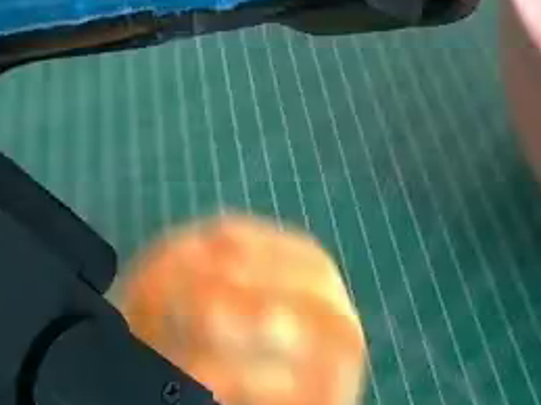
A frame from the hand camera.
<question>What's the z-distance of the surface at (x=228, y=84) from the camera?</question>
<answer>It's about 32 centimetres away.</answer>
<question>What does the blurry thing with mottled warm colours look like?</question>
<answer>It looks like a piece of baked food, such as a bun or round bread, though it is out of focus.</answer>
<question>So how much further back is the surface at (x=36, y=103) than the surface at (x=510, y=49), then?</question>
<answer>8 centimetres more distance.</answer>
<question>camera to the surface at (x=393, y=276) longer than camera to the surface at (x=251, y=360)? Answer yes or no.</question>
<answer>Yes</answer>
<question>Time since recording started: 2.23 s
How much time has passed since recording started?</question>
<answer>2.23 s</answer>
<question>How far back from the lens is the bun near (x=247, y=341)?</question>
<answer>About 19 centimetres.</answer>
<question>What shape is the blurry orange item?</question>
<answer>Roughly round</answer>
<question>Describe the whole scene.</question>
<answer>A close-up view looks onto a green surface covered with thin pale lines. A blurry orange and yellow item sits near the bottom, with black mechanical parts at the left and a dark piece with some blue along the top. Part of a blurred pinkish thing shows at the right edge.</answer>
